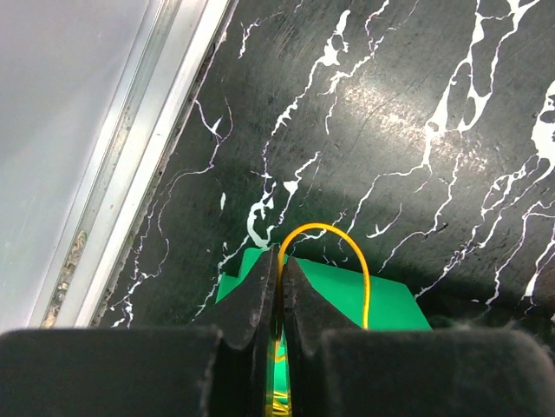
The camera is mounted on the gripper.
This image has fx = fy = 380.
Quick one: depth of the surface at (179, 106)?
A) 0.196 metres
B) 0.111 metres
A
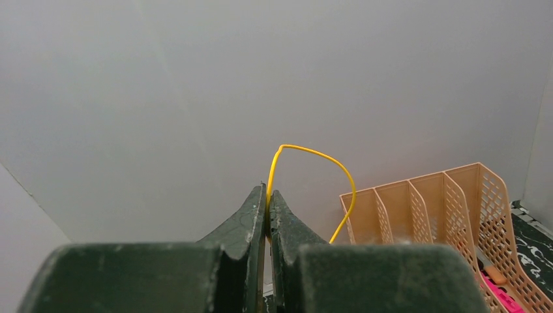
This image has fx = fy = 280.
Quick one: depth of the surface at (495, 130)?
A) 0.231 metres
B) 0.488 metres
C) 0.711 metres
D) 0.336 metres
C
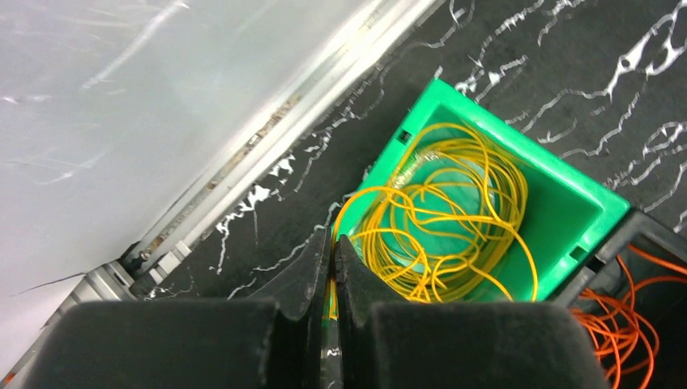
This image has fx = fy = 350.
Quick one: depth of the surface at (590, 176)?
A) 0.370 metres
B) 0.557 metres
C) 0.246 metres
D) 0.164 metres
C
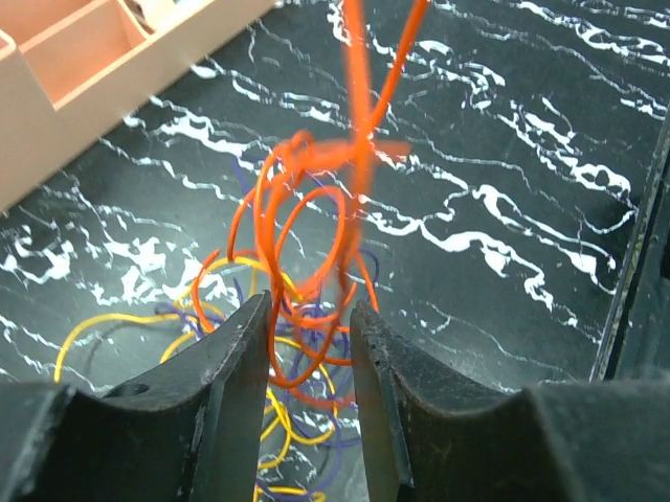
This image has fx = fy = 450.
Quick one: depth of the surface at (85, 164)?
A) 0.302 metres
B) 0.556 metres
A
